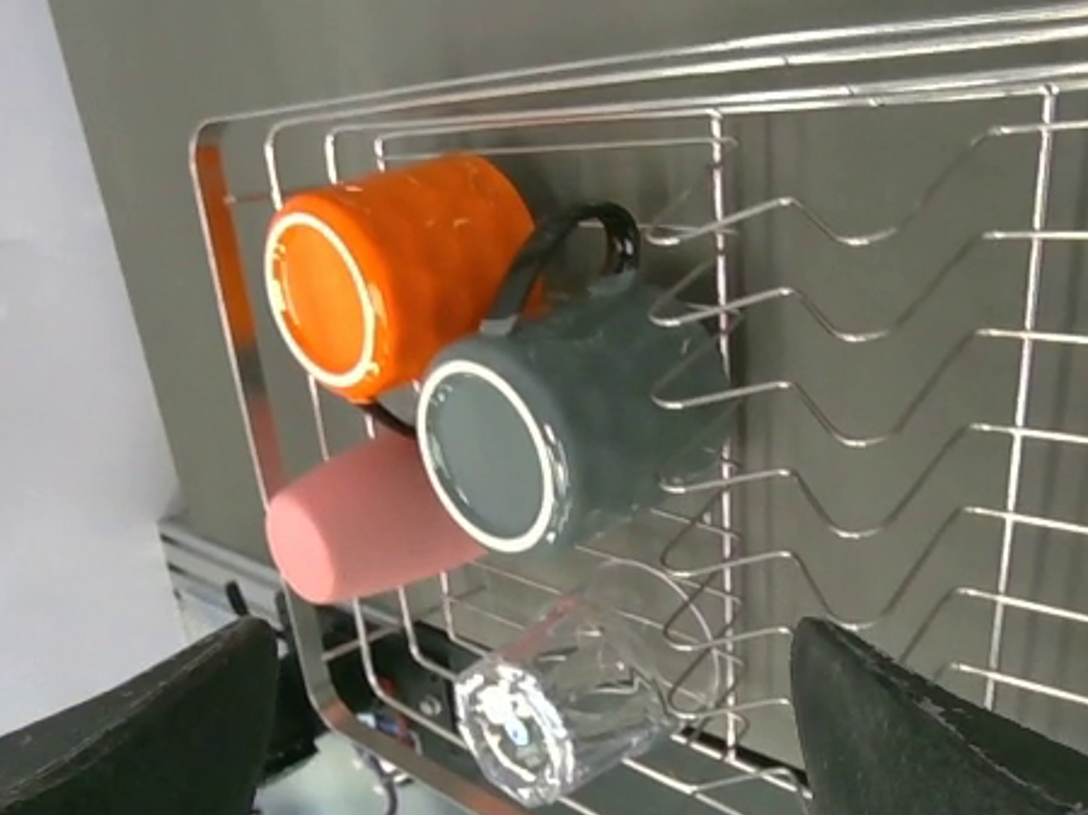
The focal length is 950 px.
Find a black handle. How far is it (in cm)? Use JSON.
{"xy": [622, 238], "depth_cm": 35.3}
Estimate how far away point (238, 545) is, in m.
0.774
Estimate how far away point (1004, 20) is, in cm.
27.8
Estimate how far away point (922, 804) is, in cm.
9.7
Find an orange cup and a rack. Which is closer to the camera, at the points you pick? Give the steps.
Orange cup: at (388, 267), depth ~ 35.2 cm
Rack: at (999, 257), depth ~ 30.4 cm
Depths: 30.4 < 35.2
Closer to the camera: rack
